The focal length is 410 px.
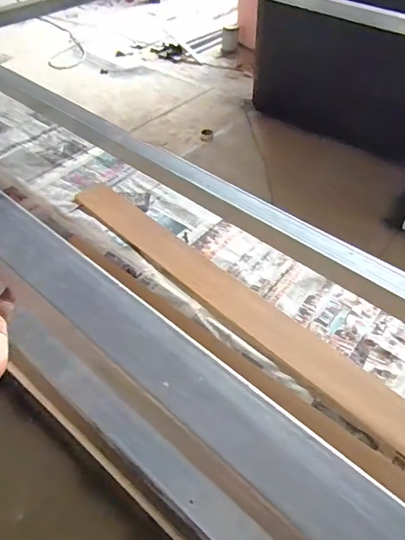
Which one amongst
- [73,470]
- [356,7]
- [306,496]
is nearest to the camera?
[306,496]

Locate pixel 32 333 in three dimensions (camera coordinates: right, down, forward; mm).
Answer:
(-232, 87, 576)

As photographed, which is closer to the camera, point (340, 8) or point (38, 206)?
point (38, 206)

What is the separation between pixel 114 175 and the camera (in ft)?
3.391

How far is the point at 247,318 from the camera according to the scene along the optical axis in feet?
2.437

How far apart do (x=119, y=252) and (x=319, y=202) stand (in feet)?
5.382

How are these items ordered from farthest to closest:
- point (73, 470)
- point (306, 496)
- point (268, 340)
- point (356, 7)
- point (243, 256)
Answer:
1. point (356, 7)
2. point (73, 470)
3. point (243, 256)
4. point (268, 340)
5. point (306, 496)

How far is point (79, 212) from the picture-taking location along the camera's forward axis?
0.944m

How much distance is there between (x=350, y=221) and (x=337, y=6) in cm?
100.6

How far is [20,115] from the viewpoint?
3.928 ft

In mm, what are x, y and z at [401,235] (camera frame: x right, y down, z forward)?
(973, -168, 1950)

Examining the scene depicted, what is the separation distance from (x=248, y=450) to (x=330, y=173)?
2.167 meters

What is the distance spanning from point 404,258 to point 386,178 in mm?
406

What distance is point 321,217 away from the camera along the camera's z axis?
87.97 inches

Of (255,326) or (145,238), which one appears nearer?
(255,326)

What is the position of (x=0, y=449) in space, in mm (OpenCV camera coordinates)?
(-628, 559, 1328)

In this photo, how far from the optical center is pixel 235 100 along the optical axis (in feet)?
8.777

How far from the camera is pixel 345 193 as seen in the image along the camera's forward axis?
2.143 metres

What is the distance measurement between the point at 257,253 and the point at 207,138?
65.60 inches

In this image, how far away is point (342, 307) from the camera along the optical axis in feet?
2.527

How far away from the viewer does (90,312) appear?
0.309 metres

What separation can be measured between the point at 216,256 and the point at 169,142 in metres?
1.806

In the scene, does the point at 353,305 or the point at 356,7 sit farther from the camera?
the point at 356,7
